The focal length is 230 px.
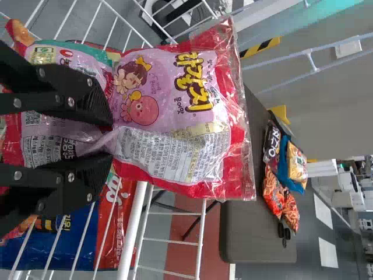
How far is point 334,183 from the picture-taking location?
529.1 cm

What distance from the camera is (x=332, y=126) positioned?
1.373 m

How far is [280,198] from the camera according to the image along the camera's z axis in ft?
3.465

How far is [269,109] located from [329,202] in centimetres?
609.2

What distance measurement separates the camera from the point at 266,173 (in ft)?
3.346

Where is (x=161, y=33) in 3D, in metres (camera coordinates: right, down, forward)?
(-0.229, -0.860, 1.878)

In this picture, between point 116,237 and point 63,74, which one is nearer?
point 63,74

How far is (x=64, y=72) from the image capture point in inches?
5.07

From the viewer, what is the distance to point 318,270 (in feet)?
13.799

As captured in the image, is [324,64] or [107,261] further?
[324,64]

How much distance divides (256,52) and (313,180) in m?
4.468

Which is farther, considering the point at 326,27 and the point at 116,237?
the point at 326,27

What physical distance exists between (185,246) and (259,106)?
120.0 centimetres

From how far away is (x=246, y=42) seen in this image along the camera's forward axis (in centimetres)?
182.3

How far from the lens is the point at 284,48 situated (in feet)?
5.246

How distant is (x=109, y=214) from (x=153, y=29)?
183.9 centimetres

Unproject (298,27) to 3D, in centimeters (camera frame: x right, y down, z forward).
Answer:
(75.9, -77.0, 157.6)

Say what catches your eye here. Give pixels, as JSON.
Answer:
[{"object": "pink bag", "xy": [170, 87]}]
